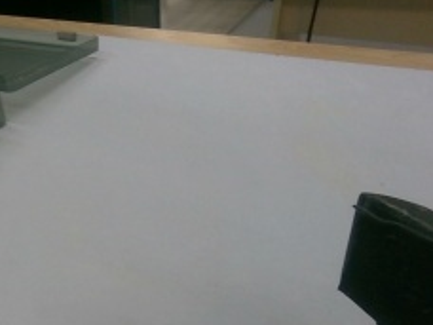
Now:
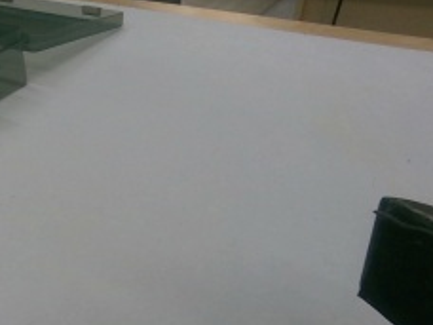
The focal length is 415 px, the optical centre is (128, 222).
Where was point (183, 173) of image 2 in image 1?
[161, 210]
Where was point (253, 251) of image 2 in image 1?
[232, 289]
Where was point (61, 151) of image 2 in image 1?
[41, 193]
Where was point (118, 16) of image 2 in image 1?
[94, 41]
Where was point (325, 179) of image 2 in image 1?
[301, 208]
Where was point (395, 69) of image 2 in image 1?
[366, 87]
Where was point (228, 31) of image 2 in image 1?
[202, 55]
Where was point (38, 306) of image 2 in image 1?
out of view
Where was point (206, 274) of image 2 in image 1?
[186, 317]
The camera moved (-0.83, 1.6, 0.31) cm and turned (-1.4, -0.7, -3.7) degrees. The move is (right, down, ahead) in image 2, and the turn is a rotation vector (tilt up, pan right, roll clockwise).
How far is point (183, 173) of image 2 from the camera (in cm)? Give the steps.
Same point in image 1: (161, 210)
Lens distortion: small
With the camera's turn undone = (161, 210) rotated by (1.4, 0.7, 3.7) degrees = (167, 202)
Shift in y = 202 - 173 = 29 px
Pixels from centre = 202 - 222 = -20 px
Depth = (focal length × move down - pixels from centre × move ahead) / shift = (415 × 1.6 - (-20) × 0.31) / 29 = (664 - (-6.2)) / 29 = 670.2 / 29 = 23.1 cm
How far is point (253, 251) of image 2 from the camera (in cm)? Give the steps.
Same point in image 1: (232, 289)
Lens distortion: small
With the camera's turn undone = (232, 289) rotated by (1.4, 0.7, 3.7) degrees = (233, 286)
Shift in y = 286 - 251 = 35 px
Pixels from centre = 286 - 222 = 64 px
Depth = (focal length × move down - pixels from centre × move ahead) / shift = (415 × 1.6 - 64 × 0.31) / 35 = (664 - 19.84) / 35 = 644.16 / 35 = 18.4 cm
